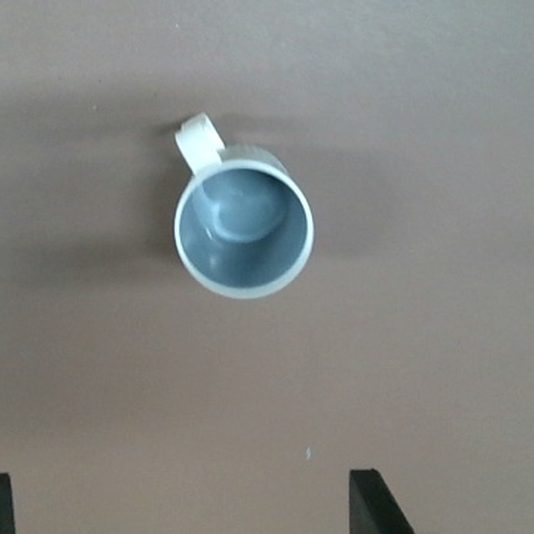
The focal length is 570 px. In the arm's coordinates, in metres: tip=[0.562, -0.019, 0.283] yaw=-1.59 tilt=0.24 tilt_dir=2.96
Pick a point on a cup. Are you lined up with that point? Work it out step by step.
Cup: pixel (241, 216)
Where the gripper would land: (217, 219)
Gap right in the picture ≈ 0.018 m
Gap up in the picture ≈ 0.002 m
Picture right, in the arm's axes = (cos(yaw), sin(yaw)) = (cos(-1.59), sin(-1.59)) = (-0.019, -1.000)
Picture up, in the arm's axes = (-sin(yaw), cos(yaw)) = (1.000, -0.019)
Move = gap right · picture right + gap up · picture up = 0.018 · (-0.019, -1.000) + 0.002 · (1.000, -0.019) = (0.002, -0.018) m
New position = tip + move = (0.562, -0.019) + (0.002, -0.018) = (0.564, -0.037) m
Distance to move = √(0.002² + (-0.018)²) = 0.018 m
Lined up (within 0.02 m)? 0.018 < 0.02, so yes
